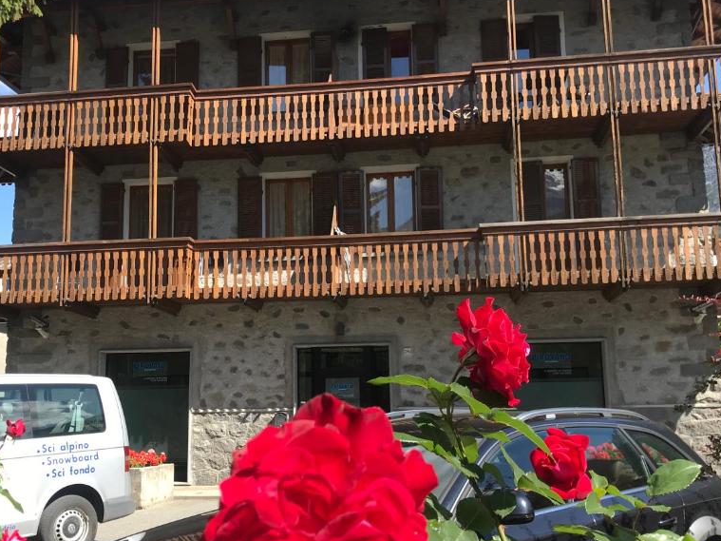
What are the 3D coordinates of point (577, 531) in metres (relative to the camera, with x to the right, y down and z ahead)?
(0.52, 0.63, 1.60)

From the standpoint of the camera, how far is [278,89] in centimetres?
1266

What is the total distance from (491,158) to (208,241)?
572 cm

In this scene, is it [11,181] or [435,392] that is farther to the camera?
[11,181]

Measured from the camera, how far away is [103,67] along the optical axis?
14.5m

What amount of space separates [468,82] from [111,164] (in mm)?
7445

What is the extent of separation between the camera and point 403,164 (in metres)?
13.3

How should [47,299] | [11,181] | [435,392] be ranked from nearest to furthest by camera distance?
[435,392], [47,299], [11,181]

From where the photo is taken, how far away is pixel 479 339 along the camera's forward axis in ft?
4.92

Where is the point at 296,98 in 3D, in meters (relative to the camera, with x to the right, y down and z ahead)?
(-1.22, -3.27, 12.71)

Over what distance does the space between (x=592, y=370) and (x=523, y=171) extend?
158 inches

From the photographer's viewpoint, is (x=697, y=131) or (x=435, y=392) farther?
(x=697, y=131)

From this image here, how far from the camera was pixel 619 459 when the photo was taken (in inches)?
162

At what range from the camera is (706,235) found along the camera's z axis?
11159 mm

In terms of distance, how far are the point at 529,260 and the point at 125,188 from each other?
8.29 meters

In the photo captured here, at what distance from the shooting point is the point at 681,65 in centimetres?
1199

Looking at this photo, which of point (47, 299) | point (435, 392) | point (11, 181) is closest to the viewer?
point (435, 392)

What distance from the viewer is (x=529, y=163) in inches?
522

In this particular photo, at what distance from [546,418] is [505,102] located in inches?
360

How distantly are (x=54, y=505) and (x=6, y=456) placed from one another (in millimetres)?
810

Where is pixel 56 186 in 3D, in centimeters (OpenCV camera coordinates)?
(-645, -177, 1387)

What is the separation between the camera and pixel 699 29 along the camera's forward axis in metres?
15.5
